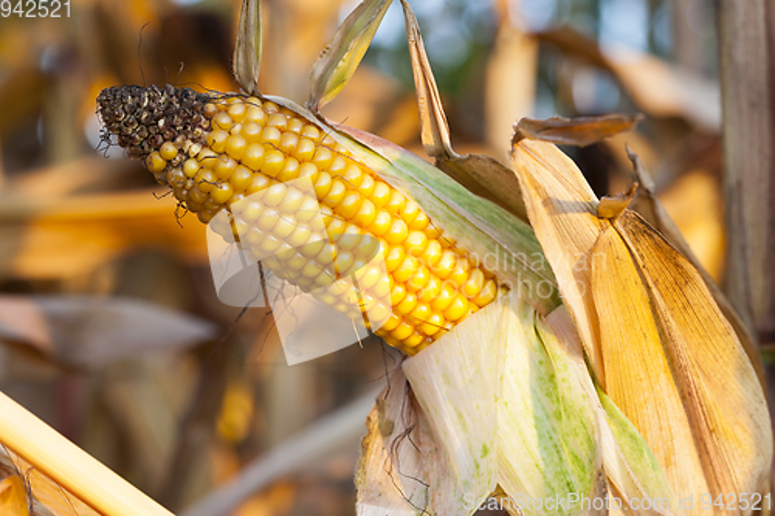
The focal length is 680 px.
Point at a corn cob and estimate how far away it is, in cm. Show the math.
Location: (284, 216)
Edges: (110, 89), (476, 309)
Size in the image = sqrt((476 - 110)^2 + (309 - 89)^2) = 427 px
Actual size ≈ 13.8 cm
Depth = focal length * actual size / size in the image = 680 * 13.8 / 427 = 22.0 cm
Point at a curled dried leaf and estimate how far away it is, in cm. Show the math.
Location: (575, 129)
Edges: (515, 134), (639, 121)
Size in the image = sqrt((639 - 515)^2 + (134 - 121)^2) = 125 px
Actual size ≈ 3.7 cm
Depth = focal length * actual size / size in the image = 680 * 3.7 / 125 = 20.1 cm
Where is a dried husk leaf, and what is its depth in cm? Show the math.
Location: (564, 230)
Edges: (540, 143), (602, 381)
Size in the image = sqrt((602 - 540)^2 + (381 - 143)^2) = 246 px
Actual size ≈ 8.2 cm
Depth = focal length * actual size / size in the image = 680 * 8.2 / 246 = 22.7 cm
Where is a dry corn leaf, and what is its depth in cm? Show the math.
Location: (682, 245)
Edges: (626, 149), (763, 385)
Size in the image = sqrt((763 - 626)^2 + (385 - 149)^2) = 273 px
Actual size ≈ 10.5 cm
Depth = focal length * actual size / size in the image = 680 * 10.5 / 273 = 26.2 cm
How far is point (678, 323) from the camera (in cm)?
23.7
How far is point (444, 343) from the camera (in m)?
0.23
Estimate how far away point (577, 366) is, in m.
0.23
